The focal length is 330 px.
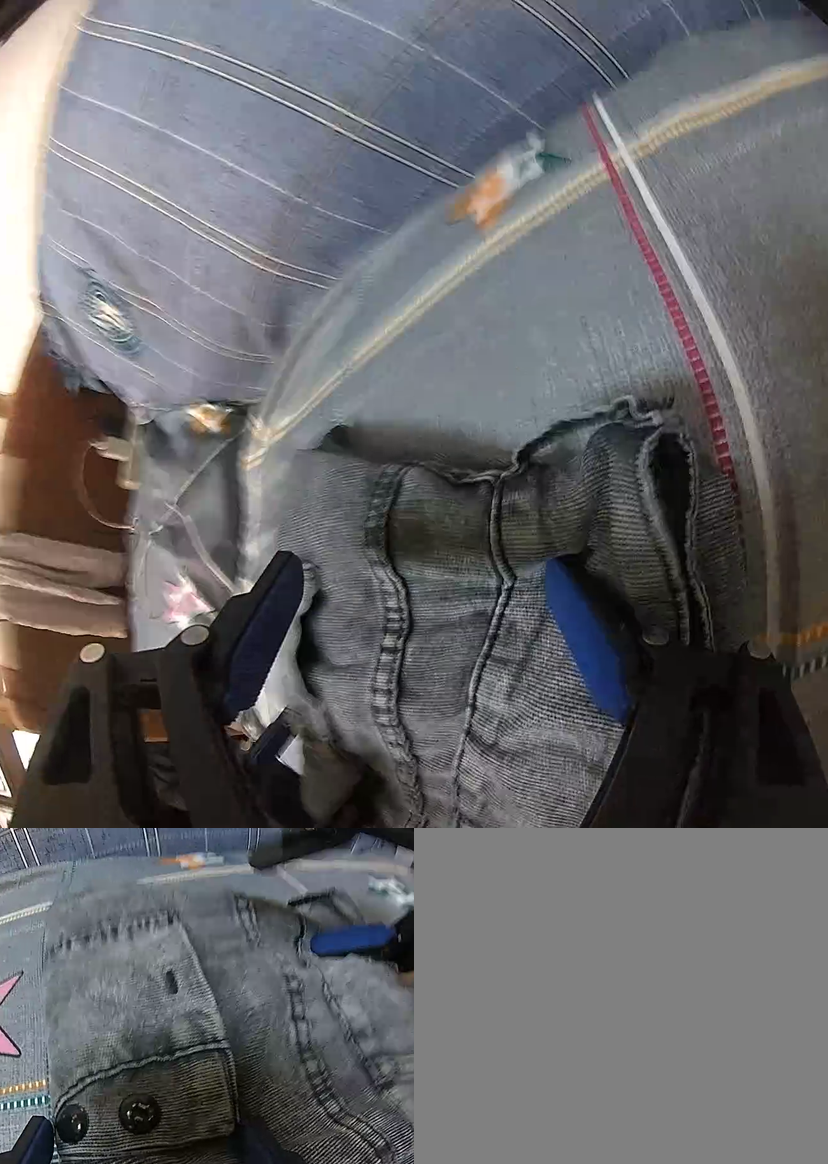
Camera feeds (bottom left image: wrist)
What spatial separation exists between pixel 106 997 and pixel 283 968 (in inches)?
3.87

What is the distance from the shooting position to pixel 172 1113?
4.71 inches

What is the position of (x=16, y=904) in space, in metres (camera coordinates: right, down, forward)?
(-0.199, -0.106, 0.303)

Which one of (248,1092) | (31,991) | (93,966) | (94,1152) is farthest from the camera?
(31,991)

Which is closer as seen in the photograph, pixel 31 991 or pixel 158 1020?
pixel 158 1020

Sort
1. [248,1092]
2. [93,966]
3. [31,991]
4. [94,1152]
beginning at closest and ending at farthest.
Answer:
[94,1152]
[248,1092]
[93,966]
[31,991]

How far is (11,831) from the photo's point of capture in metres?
0.313

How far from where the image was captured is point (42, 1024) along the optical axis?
0.192 metres

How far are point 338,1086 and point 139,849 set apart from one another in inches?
15.40

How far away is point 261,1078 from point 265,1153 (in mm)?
52

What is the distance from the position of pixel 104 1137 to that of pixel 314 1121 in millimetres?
88

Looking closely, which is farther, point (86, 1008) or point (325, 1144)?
point (86, 1008)

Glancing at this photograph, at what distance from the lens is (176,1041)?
0.447 feet

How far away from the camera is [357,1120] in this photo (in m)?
0.128

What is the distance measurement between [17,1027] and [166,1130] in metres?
0.133

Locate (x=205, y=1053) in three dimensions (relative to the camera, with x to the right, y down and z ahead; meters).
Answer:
(0.000, 0.023, 0.133)

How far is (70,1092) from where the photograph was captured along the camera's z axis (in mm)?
122

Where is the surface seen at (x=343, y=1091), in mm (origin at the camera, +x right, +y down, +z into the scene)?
(65, 41, 139)

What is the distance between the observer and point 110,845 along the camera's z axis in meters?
0.391

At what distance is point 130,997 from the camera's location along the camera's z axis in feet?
0.501

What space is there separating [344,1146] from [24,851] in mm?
430

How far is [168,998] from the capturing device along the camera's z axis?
15.1cm
